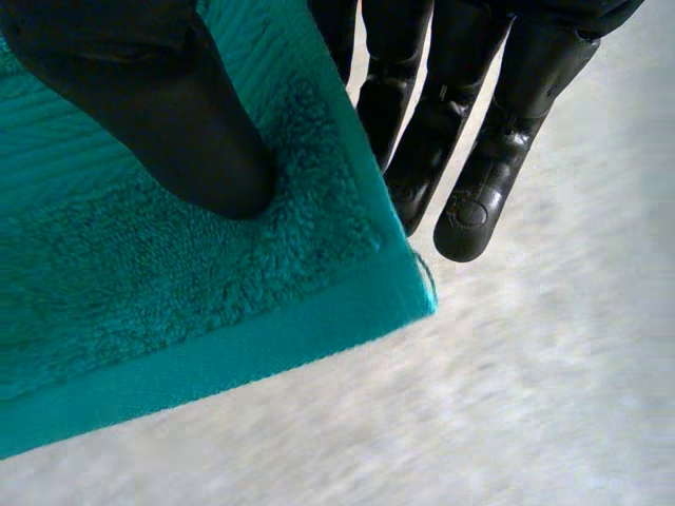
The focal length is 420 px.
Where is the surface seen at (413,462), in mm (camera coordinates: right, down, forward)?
(124, 330, 640)

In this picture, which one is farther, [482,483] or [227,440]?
[482,483]

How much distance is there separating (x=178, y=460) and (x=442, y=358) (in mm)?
407

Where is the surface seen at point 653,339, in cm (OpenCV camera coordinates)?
(66.3, 18.8, 85.4)

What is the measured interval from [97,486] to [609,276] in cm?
91.3

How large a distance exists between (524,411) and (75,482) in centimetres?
68.2

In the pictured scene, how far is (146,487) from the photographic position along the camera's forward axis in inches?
19.54

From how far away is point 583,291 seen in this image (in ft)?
2.59

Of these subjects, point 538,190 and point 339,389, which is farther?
point 538,190

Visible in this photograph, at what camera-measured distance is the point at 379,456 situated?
2.029ft

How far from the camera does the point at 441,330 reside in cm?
66.7

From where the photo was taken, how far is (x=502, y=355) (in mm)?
712

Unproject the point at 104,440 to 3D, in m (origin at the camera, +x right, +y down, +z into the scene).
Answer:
(-0.268, 0.223, 0.482)

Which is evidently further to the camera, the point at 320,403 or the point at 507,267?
the point at 507,267

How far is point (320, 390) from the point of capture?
23.06 inches

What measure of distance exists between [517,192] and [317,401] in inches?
19.61

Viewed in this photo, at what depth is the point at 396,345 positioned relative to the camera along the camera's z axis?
2.083ft

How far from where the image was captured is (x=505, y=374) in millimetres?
714

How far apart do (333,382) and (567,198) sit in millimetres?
563

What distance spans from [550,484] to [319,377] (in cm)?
50.2

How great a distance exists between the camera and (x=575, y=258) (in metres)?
0.79
